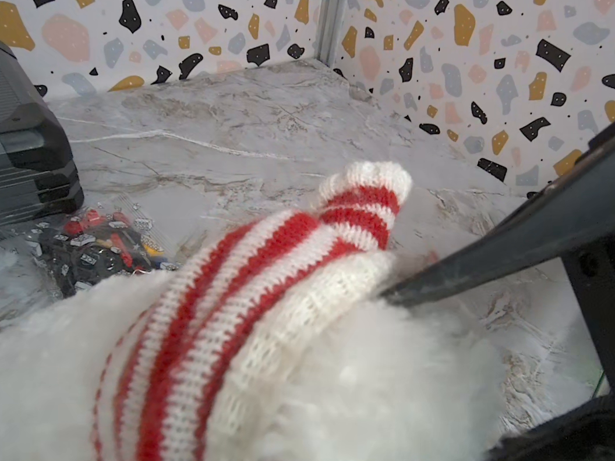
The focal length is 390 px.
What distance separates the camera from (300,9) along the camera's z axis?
827mm

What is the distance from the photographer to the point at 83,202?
42.6cm

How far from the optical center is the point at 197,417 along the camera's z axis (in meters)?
0.075

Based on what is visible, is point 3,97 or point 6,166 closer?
point 6,166

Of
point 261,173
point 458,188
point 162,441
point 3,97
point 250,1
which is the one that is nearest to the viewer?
point 162,441

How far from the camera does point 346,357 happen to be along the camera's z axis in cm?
7.2

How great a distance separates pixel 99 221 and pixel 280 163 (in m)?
0.251

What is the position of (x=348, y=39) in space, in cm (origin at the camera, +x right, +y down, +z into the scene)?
(9.2, -37.8, 87.6)

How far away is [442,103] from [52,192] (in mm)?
661

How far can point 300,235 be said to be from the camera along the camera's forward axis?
9.9cm

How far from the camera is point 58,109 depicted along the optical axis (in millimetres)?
568

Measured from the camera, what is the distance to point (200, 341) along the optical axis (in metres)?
0.082

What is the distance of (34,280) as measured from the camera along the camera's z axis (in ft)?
1.213

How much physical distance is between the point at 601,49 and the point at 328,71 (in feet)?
1.532

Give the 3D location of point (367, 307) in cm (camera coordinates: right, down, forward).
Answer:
(1.3, 1.5, 8.1)

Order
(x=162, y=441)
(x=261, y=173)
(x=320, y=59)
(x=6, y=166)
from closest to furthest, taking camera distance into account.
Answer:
(x=162, y=441) → (x=6, y=166) → (x=261, y=173) → (x=320, y=59)

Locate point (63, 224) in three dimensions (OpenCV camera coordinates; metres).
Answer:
(-0.226, -0.003, 0.384)

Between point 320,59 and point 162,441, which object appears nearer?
point 162,441

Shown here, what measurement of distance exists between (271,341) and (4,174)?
38.3 cm

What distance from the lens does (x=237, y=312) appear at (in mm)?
83

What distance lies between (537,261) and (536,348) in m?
0.403

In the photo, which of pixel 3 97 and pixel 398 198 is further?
pixel 3 97

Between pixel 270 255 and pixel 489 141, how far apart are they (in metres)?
0.740
